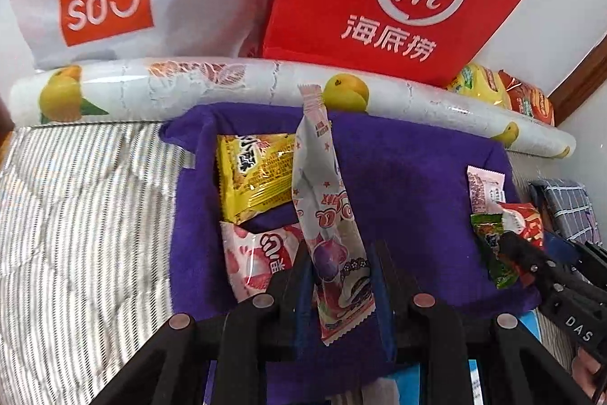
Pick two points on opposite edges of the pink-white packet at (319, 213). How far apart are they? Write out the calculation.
Physical size ≈ 2.2 cm
Endpoints: (299, 218), (351, 207)
Size in pixels = √((351 − 299)² + (218 − 207)²) = 53 px
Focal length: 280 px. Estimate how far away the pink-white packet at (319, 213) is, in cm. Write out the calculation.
Distance from the camera = focal length × physical size ÷ size in pixels = 280 × 2.2 ÷ 53 = 11.6 cm
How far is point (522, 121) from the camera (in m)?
0.33
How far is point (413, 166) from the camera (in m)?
0.28
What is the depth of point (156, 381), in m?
0.04
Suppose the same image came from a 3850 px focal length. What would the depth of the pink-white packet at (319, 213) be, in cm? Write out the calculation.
Distance from the camera = focal length × physical size ÷ size in pixels = 3850 × 2.2 ÷ 53 = 159.8 cm
